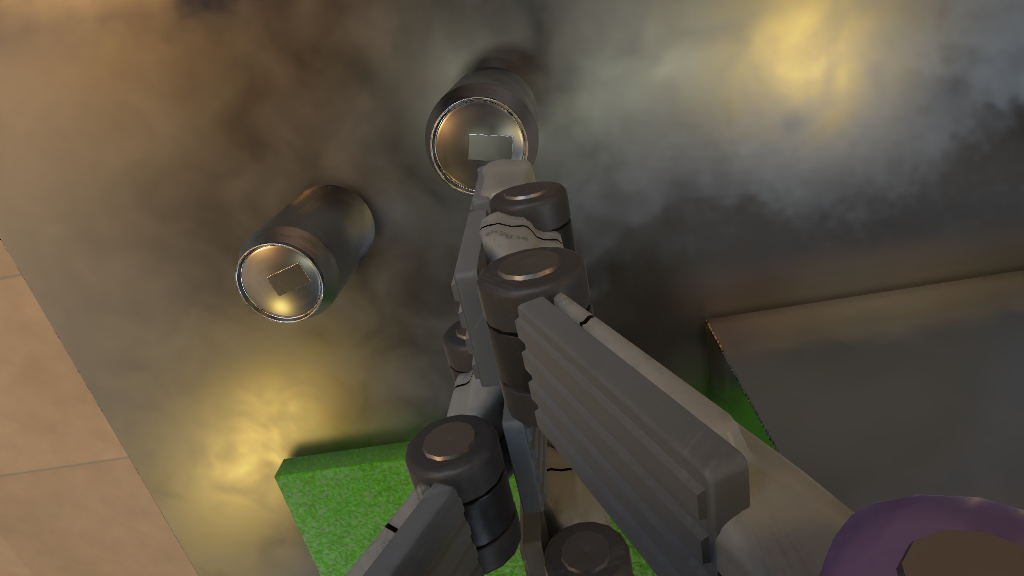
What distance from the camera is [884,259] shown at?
1.543 feet

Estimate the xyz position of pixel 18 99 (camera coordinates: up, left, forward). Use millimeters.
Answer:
(137, 359, 439)

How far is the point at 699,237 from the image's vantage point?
46.8cm

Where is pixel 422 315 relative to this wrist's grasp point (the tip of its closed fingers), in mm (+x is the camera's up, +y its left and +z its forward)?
(-14, 78, 358)

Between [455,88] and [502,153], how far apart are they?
43 mm

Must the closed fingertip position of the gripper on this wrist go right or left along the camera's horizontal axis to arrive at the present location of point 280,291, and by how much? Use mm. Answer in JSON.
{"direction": "left", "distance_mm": 144}

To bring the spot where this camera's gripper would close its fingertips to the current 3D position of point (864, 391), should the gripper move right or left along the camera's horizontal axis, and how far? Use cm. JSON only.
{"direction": "right", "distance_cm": 21.9}

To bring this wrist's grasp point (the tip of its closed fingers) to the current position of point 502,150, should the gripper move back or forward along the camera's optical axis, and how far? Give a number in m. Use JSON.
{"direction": "forward", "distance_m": 0.179}

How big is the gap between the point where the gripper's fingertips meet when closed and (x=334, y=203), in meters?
0.305

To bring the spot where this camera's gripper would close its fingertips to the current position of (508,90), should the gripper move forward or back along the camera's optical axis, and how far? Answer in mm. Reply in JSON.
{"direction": "forward", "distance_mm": 179}

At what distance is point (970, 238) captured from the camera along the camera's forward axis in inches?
18.14

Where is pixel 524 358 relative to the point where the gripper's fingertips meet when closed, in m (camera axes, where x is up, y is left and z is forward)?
(0.000, 0.001, -0.071)

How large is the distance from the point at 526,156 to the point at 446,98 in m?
0.053

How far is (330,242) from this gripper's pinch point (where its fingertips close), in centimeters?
25.9

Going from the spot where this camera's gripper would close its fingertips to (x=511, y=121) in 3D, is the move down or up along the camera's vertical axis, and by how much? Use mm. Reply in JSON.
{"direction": "up", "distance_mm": 98}

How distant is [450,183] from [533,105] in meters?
0.082

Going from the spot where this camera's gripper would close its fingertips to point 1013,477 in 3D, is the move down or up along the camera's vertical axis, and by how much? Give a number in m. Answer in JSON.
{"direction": "down", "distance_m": 0.086}

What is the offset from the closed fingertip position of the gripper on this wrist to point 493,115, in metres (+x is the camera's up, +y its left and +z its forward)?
(0.101, 0.013, 0.173)

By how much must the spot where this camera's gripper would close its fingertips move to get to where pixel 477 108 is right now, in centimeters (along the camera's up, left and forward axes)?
(10.4, 2.1, 17.1)

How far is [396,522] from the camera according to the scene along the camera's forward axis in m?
0.082
